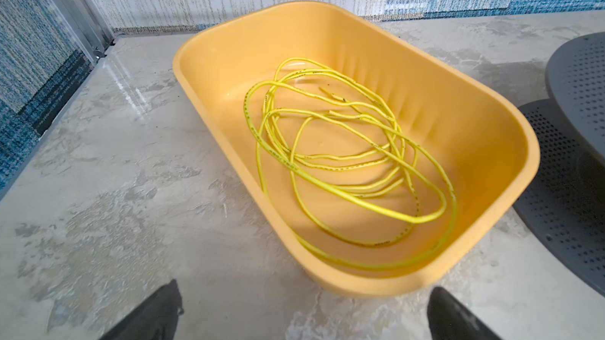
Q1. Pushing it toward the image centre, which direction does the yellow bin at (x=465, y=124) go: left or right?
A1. Left

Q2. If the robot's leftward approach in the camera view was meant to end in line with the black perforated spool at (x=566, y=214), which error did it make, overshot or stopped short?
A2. Overshot

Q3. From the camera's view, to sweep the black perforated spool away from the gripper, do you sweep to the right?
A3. Yes

